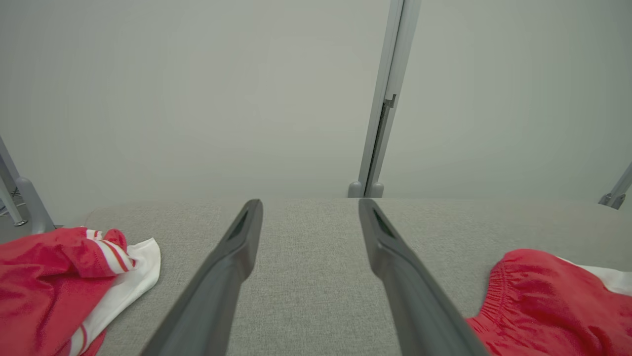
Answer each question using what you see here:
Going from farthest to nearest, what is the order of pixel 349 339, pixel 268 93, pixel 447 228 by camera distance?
1. pixel 268 93
2. pixel 447 228
3. pixel 349 339

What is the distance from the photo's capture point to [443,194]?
0.826 metres

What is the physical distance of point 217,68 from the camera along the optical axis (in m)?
0.569

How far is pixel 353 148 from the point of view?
2.329 feet

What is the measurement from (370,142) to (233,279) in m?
0.682

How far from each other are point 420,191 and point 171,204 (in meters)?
0.721

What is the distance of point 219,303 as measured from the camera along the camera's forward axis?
0.210ft

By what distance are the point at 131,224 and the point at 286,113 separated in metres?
0.434

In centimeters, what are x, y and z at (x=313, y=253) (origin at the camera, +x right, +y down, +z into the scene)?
(-0.4, 7.7, 29.0)

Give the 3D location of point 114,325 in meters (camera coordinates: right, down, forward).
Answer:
(-0.173, 0.117, 0.198)

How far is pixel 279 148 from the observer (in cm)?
68.3

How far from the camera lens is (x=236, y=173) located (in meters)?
0.707

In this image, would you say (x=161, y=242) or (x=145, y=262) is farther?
(x=161, y=242)

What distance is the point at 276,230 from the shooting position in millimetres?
330

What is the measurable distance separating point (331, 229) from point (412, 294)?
0.275 m

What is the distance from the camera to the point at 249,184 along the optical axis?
727mm

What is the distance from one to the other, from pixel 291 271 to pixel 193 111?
53.4 centimetres

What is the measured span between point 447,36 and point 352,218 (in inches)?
21.56

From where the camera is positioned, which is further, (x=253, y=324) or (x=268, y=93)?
(x=268, y=93)

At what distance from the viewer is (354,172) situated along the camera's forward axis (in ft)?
2.457

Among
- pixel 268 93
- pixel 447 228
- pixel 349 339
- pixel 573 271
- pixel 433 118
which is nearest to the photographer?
pixel 349 339

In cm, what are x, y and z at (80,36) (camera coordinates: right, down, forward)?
(-52.2, -33.7, 49.9)

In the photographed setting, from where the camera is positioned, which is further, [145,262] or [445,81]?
[445,81]
